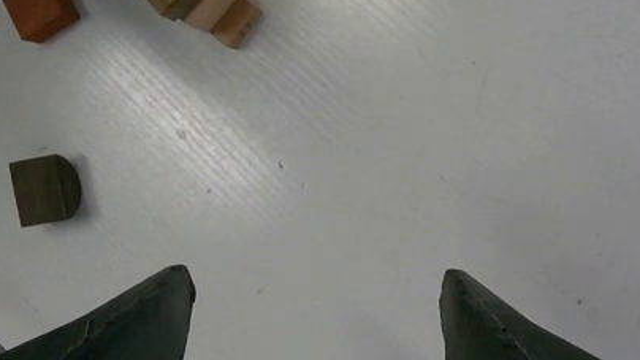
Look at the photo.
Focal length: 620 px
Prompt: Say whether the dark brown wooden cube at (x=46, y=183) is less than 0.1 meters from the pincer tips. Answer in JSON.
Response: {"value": false}

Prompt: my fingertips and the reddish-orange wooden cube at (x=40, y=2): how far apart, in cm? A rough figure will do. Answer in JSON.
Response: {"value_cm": 26}

